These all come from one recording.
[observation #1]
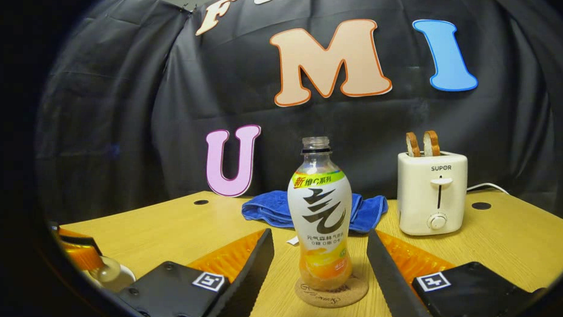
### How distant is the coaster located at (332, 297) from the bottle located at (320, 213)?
Roughly 152 millimetres.

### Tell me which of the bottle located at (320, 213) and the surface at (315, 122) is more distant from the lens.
The surface at (315, 122) is further away.

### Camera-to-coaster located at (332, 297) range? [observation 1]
Roughly 188 millimetres.

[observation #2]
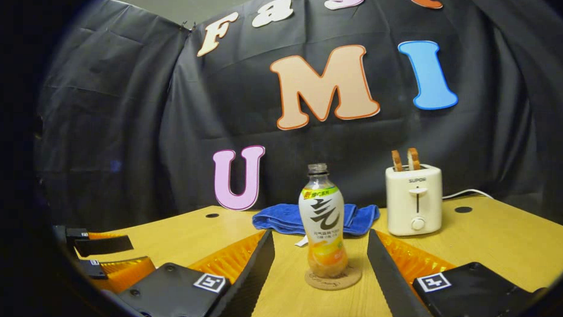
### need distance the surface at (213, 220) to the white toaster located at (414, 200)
Roughly 712 millimetres.

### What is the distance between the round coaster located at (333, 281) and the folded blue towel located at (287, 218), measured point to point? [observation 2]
327 millimetres or so.

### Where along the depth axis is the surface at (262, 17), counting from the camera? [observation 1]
The surface at (262, 17) sits about 749 millimetres away.

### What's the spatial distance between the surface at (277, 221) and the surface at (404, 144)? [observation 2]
It's about 588 millimetres.

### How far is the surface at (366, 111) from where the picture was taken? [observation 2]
Estimated at 724 millimetres.

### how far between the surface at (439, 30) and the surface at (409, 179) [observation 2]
Just about 980 millimetres.

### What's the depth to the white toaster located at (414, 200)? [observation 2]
Close to 333 millimetres.

